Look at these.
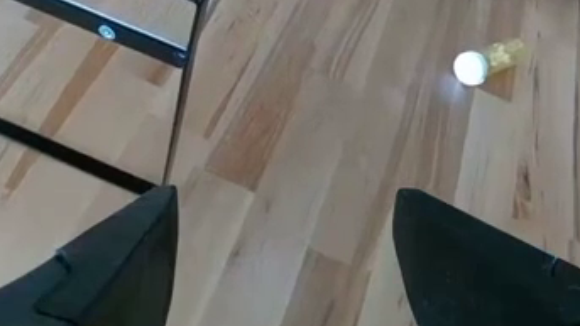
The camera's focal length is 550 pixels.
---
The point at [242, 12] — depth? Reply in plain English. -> In camera coordinates, the point at [242, 12] has a depth of 432 mm.
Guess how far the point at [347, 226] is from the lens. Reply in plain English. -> In this image, the depth of the point at [347, 226] is roughly 371 mm.
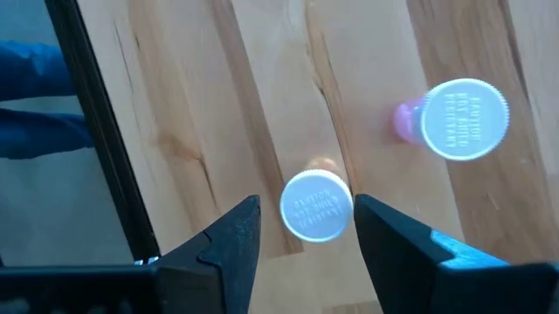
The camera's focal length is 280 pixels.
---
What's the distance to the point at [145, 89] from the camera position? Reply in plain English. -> In camera coordinates, the point at [145, 89] has a depth of 174 mm.
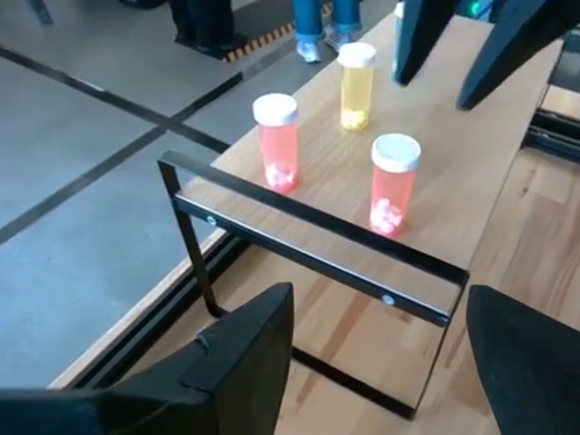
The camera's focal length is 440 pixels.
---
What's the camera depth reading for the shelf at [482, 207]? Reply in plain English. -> Looking through the camera, the shelf at [482, 207] is about 283 mm away.
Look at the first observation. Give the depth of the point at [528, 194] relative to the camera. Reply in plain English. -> From the lens, the point at [528, 194] is about 424 mm away.
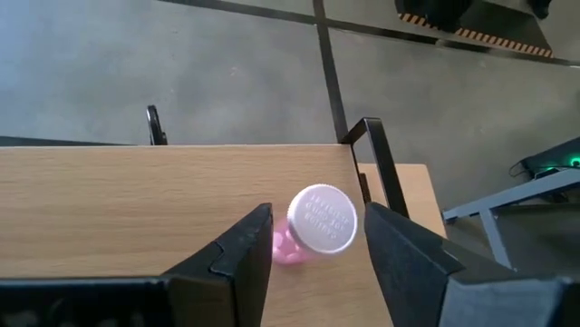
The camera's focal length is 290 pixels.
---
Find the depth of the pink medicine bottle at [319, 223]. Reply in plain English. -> The distance between the camera and the pink medicine bottle at [319, 223] comes out to 106 mm.
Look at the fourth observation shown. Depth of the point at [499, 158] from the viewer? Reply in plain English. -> Along the camera's viewing axis, the point at [499, 158] is 1750 mm out.
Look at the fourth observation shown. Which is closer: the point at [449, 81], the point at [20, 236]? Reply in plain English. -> The nearer to the camera, of the point at [449, 81] and the point at [20, 236], is the point at [20, 236].
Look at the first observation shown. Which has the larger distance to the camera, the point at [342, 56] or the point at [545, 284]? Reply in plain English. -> In terms of distance to the camera, between the point at [342, 56] and the point at [545, 284] the larger belongs to the point at [342, 56].
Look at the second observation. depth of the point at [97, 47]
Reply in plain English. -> In camera coordinates, the point at [97, 47] has a depth of 176 mm.
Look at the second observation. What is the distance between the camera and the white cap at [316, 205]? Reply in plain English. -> From where the picture was taken, the white cap at [316, 205] is about 102 mm away.
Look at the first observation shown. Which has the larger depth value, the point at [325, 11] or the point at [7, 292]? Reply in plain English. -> Ranking the point at [325, 11] and the point at [7, 292] by depth, the farther comes out as the point at [325, 11].
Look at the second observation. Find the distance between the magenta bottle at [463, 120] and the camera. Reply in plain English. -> Relative to the camera, the magenta bottle at [463, 120] sits at a depth of 90 mm.
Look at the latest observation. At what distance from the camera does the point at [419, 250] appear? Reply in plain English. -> The range from the camera to the point at [419, 250] is 70 mm.
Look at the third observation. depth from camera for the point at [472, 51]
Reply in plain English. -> In camera coordinates, the point at [472, 51] has a depth of 438 mm.
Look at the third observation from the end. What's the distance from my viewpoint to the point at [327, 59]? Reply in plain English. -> The point at [327, 59] has a depth from the camera of 155 mm.
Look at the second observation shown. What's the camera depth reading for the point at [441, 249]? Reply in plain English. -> By my estimate, the point at [441, 249] is 65 mm from the camera.
